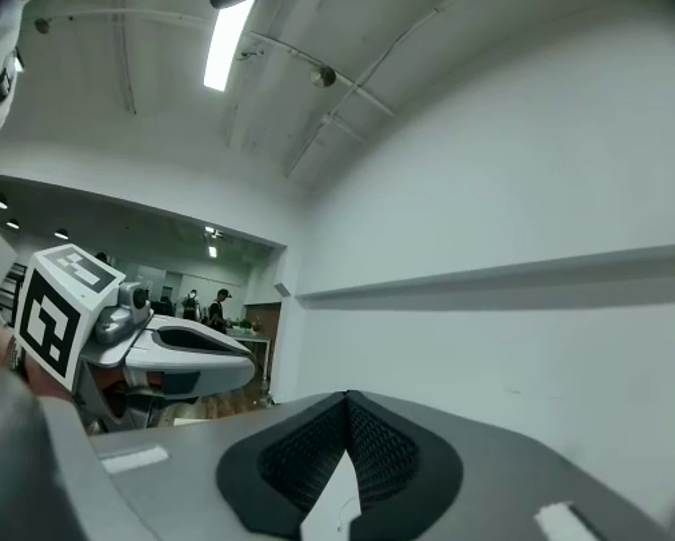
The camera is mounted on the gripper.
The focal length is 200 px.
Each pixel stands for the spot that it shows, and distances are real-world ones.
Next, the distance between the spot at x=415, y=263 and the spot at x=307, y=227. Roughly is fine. 2.0 m
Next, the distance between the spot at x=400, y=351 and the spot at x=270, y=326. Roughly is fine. 3.2 m
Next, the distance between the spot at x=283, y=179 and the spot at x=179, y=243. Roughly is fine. 4.0 m
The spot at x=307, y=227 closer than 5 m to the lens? yes
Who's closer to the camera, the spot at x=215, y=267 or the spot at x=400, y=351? the spot at x=400, y=351
